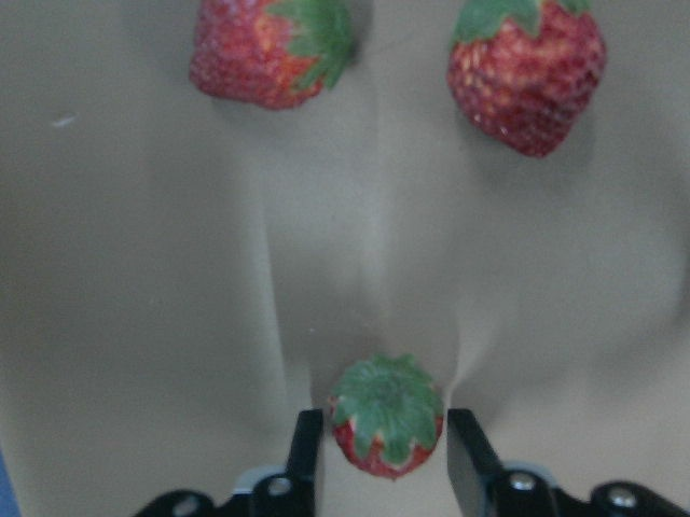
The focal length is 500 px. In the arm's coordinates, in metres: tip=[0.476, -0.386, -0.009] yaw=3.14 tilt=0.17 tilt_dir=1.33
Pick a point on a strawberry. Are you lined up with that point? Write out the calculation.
Strawberry: at (528, 58)
Spot straight below the gripper: (384, 439)
Error right in the image ≈ 0.028 m
Error up in the image ≈ 0.109 m
Image right, in the arm's axes = (cos(yaw), sin(yaw)) = (cos(3.14), sin(3.14)) = (-1.000, 0.002)
Image up, in the arm's axes = (-sin(yaw), cos(yaw)) = (-0.002, -1.000)
Move = error right × image right + error up × image up = 0.028 × (-1.000, 0.002) + 0.109 × (-0.002, -1.000) = (-0.028, -0.109) m
Goal = tip + move = (0.476, -0.386) + (-0.028, -0.109) = (0.448, -0.495) m
Distance to move = √((-0.028)² + (-0.109)²) = 0.113 m
Lined up (within 0.02 m)? 0.113 ≥ 0.02, so no
